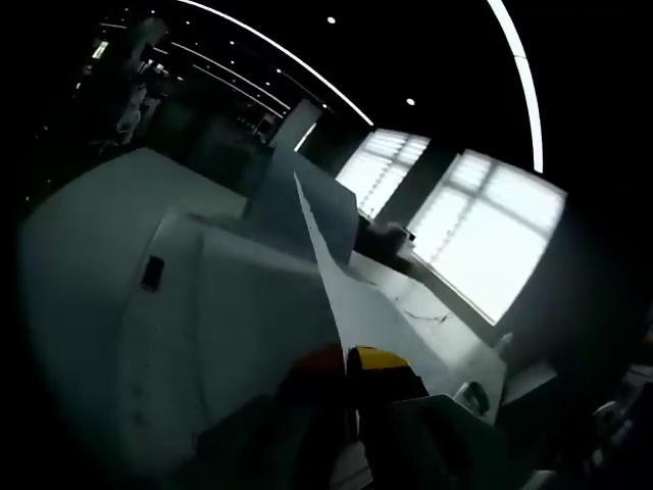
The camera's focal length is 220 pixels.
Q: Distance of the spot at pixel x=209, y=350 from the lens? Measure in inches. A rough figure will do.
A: 4 in.
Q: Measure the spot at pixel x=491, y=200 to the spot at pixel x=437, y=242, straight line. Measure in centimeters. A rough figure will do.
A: 89 cm.
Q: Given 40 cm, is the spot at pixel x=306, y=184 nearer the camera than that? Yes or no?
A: Yes.
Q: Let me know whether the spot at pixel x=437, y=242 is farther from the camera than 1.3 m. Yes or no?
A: Yes.
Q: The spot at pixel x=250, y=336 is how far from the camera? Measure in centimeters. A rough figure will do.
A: 12 cm.
